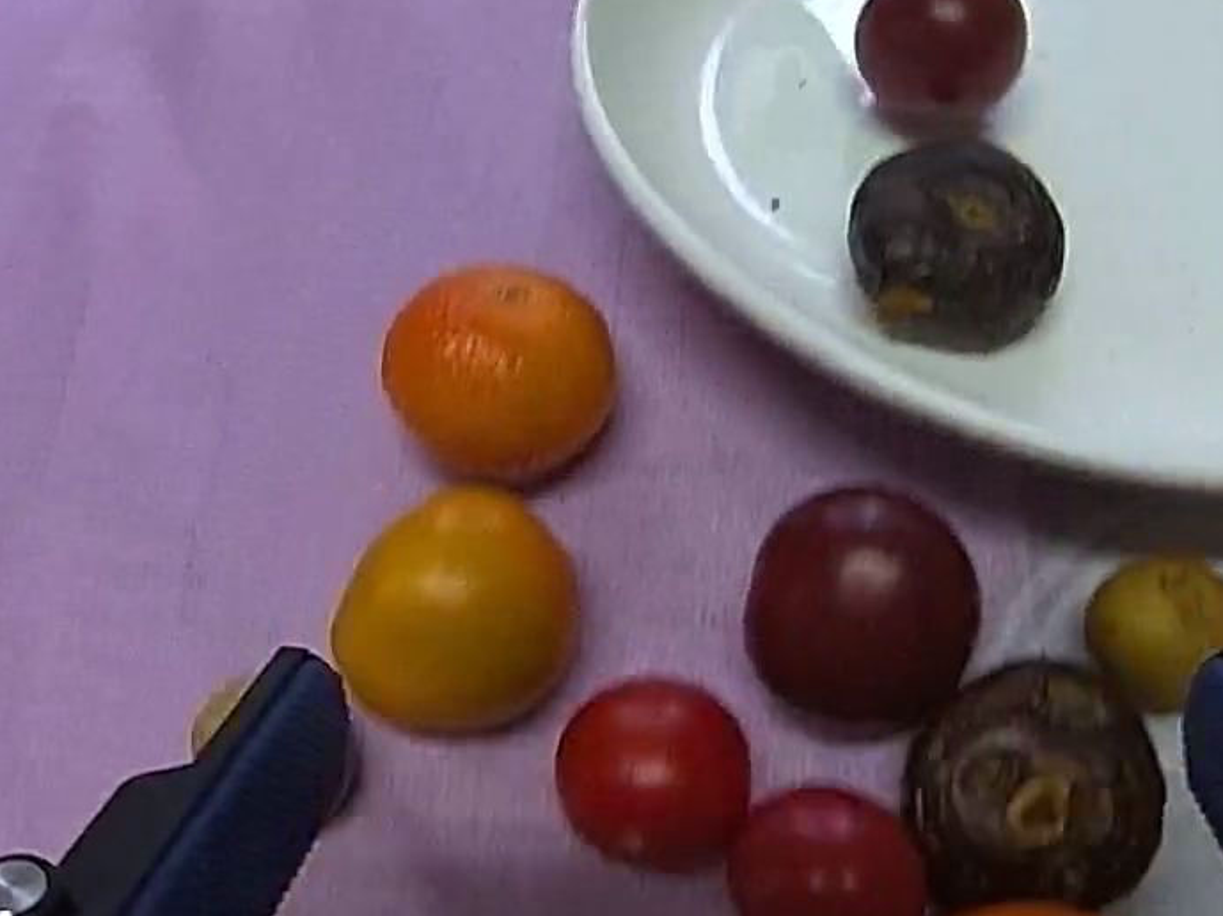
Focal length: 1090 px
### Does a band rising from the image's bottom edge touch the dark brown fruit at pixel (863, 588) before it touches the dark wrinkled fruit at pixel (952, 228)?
yes

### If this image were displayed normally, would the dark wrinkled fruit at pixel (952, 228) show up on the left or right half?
right

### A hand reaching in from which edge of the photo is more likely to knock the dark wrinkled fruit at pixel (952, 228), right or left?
right

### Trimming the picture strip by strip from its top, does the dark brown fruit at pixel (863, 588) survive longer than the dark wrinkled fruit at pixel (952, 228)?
yes

